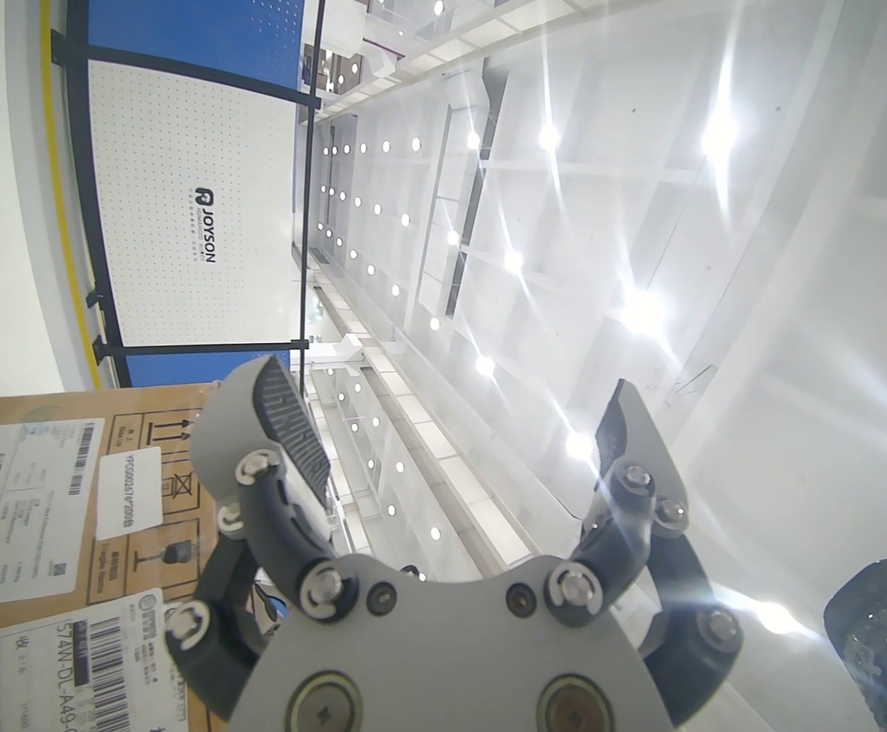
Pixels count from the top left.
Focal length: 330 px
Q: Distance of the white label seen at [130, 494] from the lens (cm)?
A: ~16.9cm
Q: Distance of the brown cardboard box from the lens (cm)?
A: ~19.7cm
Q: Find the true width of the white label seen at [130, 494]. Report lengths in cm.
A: ~3.1cm
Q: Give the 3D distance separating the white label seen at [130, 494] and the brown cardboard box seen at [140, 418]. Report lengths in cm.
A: ~5.1cm
